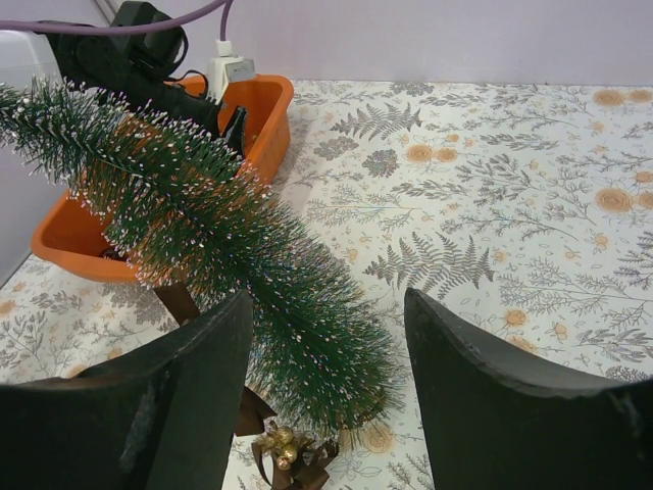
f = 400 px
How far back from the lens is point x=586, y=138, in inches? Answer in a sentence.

From where the picture was taken, point x=586, y=138 is about 22.0 inches away.

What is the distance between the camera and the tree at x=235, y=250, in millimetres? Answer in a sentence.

The tree at x=235, y=250 sits 234 millimetres from the camera.

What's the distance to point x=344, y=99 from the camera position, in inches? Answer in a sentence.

The camera sees point x=344, y=99 at a depth of 28.9 inches.

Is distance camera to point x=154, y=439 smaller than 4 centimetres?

no

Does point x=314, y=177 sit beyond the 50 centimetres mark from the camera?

yes

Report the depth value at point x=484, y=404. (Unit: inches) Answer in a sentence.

The range from the camera to point x=484, y=404 is 2.9 inches.

